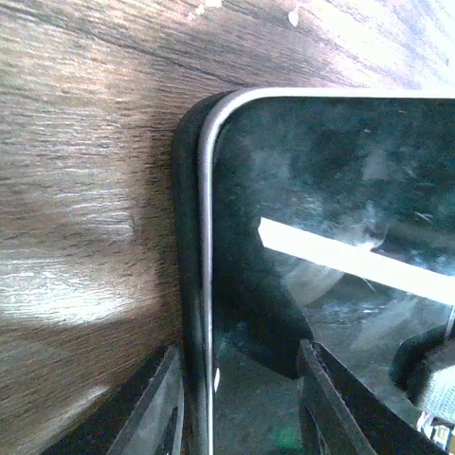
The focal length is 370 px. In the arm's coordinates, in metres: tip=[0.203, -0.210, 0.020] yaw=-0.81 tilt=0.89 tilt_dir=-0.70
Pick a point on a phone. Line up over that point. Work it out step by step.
Phone: pixel (334, 209)
Where the gripper would land: (230, 360)
Error right in the image ≈ 0.030 m
Error up in the image ≈ 0.036 m
Image right, in the arm's axes = (cos(yaw), sin(yaw)) = (cos(-0.81), sin(-0.81)) = (0.689, -0.724)
Image up, in the arm's axes = (-sin(yaw), cos(yaw)) = (0.724, 0.689)
Move = error right * image right + error up * image up = 0.030 * (0.689, -0.724) + 0.036 * (0.724, 0.689) = (0.047, 0.003) m
New position = tip + move = (0.203, -0.210) + (0.047, 0.003) = (0.250, -0.207) m
Length of the move = sqrt(0.047^2 + 0.003^2) = 0.047 m
Lined up before the move (within 0.02 m)? 0.047 >= 0.02, so no
